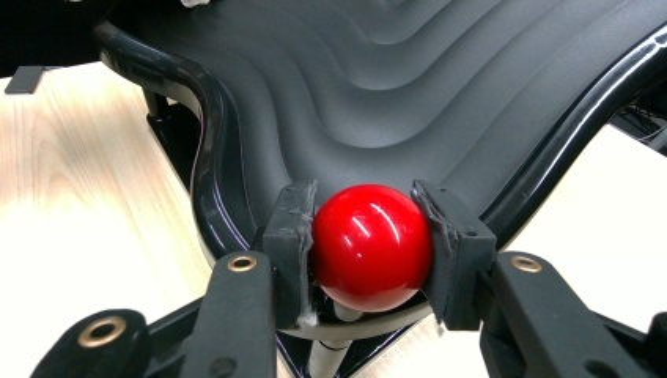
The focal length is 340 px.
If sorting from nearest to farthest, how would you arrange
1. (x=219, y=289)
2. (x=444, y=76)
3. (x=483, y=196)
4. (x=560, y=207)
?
1. (x=219, y=289)
2. (x=483, y=196)
3. (x=444, y=76)
4. (x=560, y=207)

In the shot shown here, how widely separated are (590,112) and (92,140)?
0.338 m

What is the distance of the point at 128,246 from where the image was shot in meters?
0.228

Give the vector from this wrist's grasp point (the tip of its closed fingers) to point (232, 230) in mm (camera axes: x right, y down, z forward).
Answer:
(-43, 8, 3)

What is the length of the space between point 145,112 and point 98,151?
0.059 m

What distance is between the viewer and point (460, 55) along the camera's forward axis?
0.172 meters

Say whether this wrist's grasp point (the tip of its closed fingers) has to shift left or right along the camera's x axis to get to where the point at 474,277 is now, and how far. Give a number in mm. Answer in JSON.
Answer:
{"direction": "right", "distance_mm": 22}

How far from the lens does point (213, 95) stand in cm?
17.0

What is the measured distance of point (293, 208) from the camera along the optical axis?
87 millimetres

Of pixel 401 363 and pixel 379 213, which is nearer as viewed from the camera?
pixel 379 213

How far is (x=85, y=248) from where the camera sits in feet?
0.732

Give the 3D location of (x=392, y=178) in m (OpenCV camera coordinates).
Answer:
(0.027, -0.004, 0.154)

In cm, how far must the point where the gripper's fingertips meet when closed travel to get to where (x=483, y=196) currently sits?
4.5

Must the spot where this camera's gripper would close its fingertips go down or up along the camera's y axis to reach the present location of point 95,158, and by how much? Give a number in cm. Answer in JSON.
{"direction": "up", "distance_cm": 3.1}

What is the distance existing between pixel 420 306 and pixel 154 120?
28.6 cm

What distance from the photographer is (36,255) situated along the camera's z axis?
0.216 meters

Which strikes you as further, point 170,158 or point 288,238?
point 170,158

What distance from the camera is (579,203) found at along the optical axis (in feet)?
1.011

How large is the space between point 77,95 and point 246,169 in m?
0.270

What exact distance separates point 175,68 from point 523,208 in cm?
17.7

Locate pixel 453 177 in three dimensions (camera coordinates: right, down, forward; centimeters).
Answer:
(4.8, -0.5, 13.6)

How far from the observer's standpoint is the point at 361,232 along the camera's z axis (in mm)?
81

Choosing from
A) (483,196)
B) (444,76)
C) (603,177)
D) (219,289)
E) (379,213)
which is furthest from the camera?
(603,177)

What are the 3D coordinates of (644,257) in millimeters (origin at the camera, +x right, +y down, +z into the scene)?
(253, 56, 276)

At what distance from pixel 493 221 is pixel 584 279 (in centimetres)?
21.2

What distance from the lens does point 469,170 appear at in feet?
0.435

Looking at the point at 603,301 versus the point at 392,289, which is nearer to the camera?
the point at 392,289
